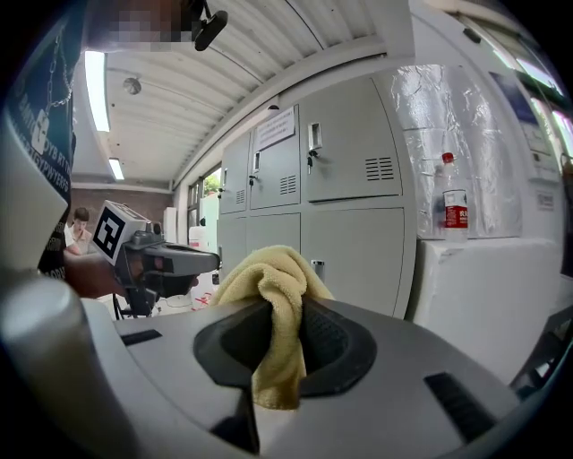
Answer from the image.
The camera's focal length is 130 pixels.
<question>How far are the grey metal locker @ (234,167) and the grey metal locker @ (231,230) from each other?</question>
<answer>Approximately 35.4 cm</answer>
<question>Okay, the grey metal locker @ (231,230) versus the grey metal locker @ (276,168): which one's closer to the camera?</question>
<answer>The grey metal locker @ (276,168)</answer>
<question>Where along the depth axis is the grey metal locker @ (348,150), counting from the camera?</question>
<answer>Approximately 33.6 cm</answer>
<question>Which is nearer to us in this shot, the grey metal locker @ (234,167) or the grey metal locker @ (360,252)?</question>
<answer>The grey metal locker @ (360,252)</answer>
